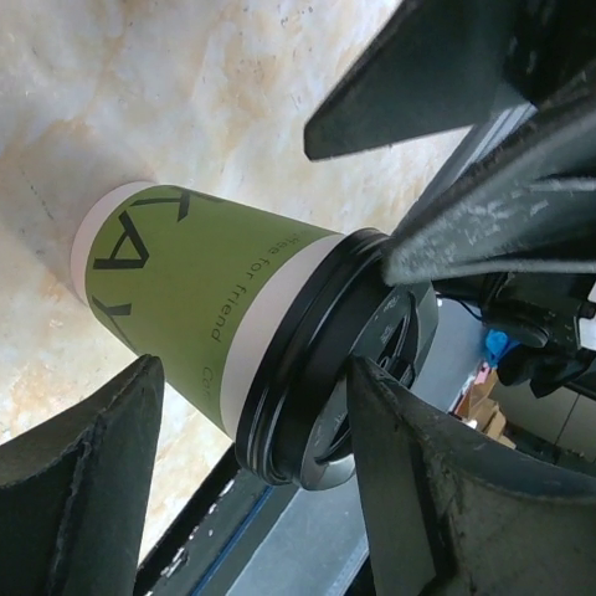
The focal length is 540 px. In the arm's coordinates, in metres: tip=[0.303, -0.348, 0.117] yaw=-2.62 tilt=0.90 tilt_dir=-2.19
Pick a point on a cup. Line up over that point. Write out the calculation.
Cup: at (203, 292)
Spot straight below the gripper: (253, 367)
Offset right in the picture ≈ 0.006 m (measured in the arm's xy plane; from this camera angle, the point appears left of the landing spot)
Offset up in the picture ≈ 0.012 m
Picture right, in the arm's axes = (cos(yaw), sin(yaw)) = (cos(-2.62), sin(-2.62)) = (-0.867, -0.498)
Picture up, in the arm's axes = (-sin(yaw), cos(yaw)) = (0.498, -0.867)
Move = offset right × picture right + offset up × picture up = 0.006 × (-0.867, -0.498) + 0.012 × (0.498, -0.867) = (0.001, -0.013) m
Target = tip + move = (0.303, -0.348) + (0.001, -0.013) = (0.304, -0.361) m
Length of the move = √(0.001² + (-0.013)²) = 0.013 m
Lined up to begin with (within 0.02 m)? 0.013 < 0.02, so yes
